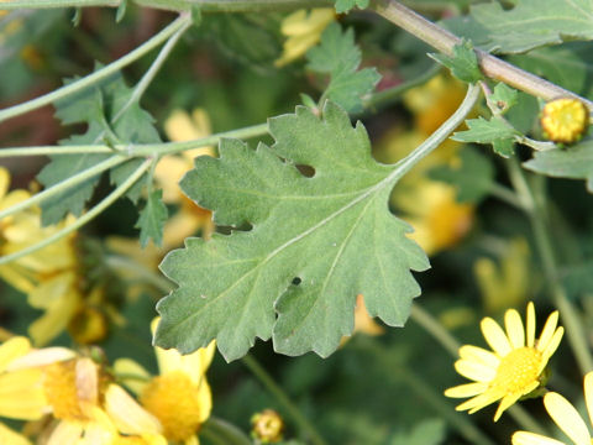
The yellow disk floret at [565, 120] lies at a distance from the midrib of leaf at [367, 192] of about 1.6 inches.
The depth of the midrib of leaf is 9.3 inches.
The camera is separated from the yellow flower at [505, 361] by 9.0 inches.
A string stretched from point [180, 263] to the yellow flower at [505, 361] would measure 2.3 inches.
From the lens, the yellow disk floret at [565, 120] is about 8.2 inches away.
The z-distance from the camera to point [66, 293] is 11.4 inches.
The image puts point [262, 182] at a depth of 9.1 inches.
